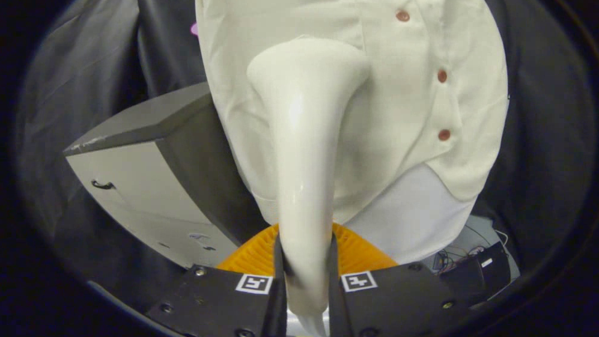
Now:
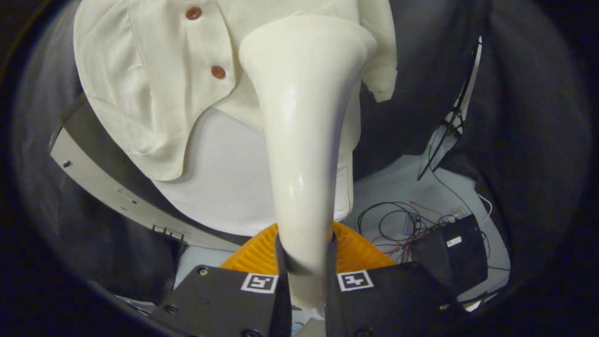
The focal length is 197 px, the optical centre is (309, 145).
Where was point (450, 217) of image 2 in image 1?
[473, 250]
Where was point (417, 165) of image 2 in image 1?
hidden
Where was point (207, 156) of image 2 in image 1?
[388, 201]
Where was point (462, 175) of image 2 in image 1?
[482, 217]
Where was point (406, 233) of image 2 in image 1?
[436, 268]
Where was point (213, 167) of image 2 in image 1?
[383, 212]
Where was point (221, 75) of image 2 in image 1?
[450, 134]
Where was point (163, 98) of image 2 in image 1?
[388, 141]
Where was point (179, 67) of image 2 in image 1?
[424, 118]
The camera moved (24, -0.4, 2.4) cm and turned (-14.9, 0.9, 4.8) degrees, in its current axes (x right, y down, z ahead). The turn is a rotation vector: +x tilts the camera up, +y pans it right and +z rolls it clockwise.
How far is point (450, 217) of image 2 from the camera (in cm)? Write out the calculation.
In image 1: (473, 250)
Lens distortion: too large to triangulate
Depth ~ 86.0 cm
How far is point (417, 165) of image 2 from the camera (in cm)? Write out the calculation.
In image 1: hidden, so can't triangulate
Depth ~ 114.4 cm
